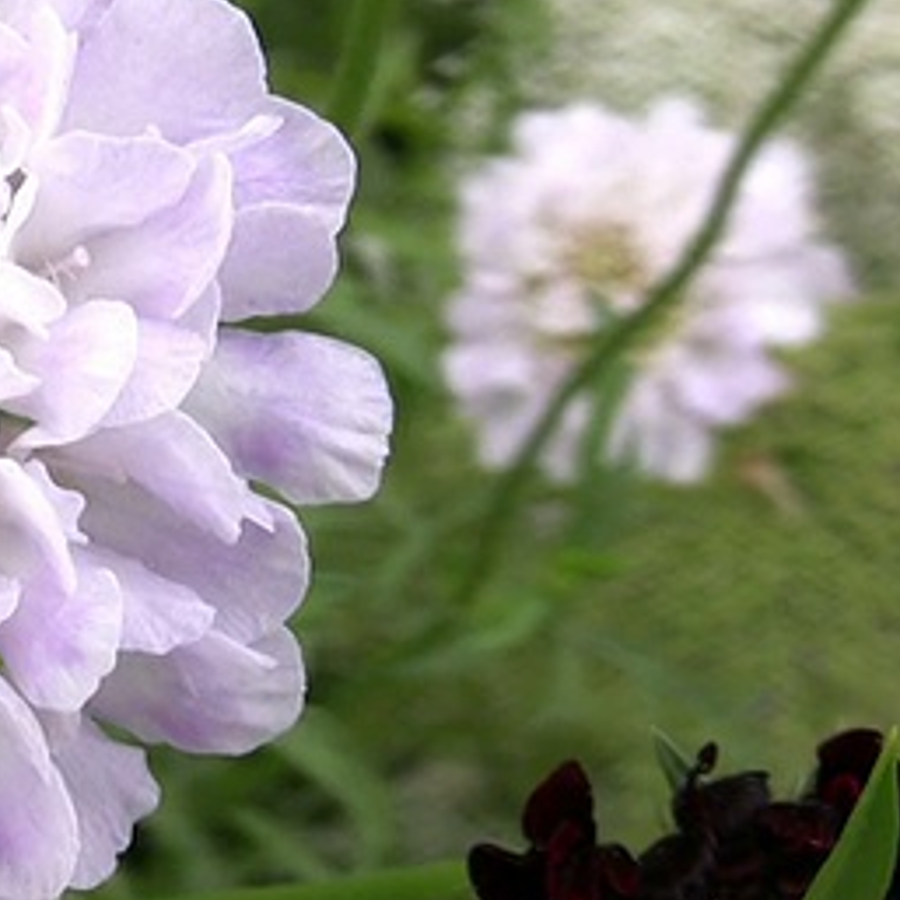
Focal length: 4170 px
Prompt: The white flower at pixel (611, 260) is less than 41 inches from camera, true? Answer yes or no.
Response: yes

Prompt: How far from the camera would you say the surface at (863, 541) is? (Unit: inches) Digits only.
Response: 19.7

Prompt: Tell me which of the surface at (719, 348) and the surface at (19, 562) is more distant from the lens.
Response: surface at (719, 348)

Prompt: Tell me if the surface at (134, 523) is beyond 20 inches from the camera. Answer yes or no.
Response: no

